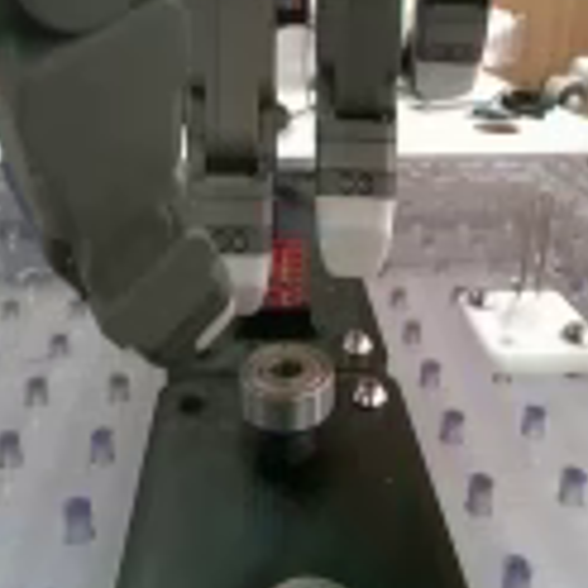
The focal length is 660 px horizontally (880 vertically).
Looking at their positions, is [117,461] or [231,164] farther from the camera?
[117,461]

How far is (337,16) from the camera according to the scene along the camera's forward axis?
13.8 cm

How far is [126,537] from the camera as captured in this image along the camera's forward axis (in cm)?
14.0

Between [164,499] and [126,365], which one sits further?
[126,365]

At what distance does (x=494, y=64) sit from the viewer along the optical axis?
1152 mm

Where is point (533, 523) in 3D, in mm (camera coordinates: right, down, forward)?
(56, 40, 154)

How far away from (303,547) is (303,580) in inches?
1.24

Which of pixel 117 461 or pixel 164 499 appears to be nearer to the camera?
pixel 164 499

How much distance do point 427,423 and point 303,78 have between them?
98.0 cm

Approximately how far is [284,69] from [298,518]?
3.620ft

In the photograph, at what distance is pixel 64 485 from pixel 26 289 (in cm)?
10.9

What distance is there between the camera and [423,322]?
0.236 meters

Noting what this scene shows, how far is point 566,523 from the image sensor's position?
15.4 cm

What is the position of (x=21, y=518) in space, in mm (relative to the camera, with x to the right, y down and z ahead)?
(-63, 39, 159)

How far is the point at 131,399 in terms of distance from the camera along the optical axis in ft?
0.651

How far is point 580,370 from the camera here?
0.206m

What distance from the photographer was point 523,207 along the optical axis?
0.342m

